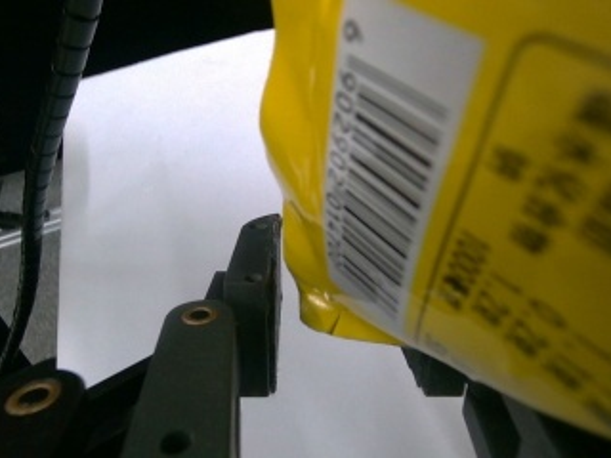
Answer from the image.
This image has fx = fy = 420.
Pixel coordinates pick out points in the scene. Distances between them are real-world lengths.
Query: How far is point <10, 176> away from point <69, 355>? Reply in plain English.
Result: The Euclidean distance from point <10, 176> to point <69, 355> measures 1368 millimetres.
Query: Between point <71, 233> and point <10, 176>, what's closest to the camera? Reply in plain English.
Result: From the camera's viewpoint, the closer of point <71, 233> and point <10, 176> is point <71, 233>.
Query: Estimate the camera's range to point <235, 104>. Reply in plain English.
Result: Along the camera's viewing axis, point <235, 104> is 324 millimetres out.
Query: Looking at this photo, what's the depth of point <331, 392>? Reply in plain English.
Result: The estimated depth of point <331, 392> from the camera is 180 millimetres.
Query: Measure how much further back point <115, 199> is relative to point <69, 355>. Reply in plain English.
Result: With point <69, 355> set to zero depth, point <115, 199> sits at 68 millimetres.
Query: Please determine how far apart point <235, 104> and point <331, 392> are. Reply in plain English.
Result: Measured point to point, point <235, 104> and point <331, 392> are 231 millimetres apart.
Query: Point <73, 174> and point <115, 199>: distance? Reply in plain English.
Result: Point <73, 174> and point <115, 199> are 48 millimetres apart.
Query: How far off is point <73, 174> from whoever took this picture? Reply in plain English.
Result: Along the camera's viewing axis, point <73, 174> is 291 millimetres out.
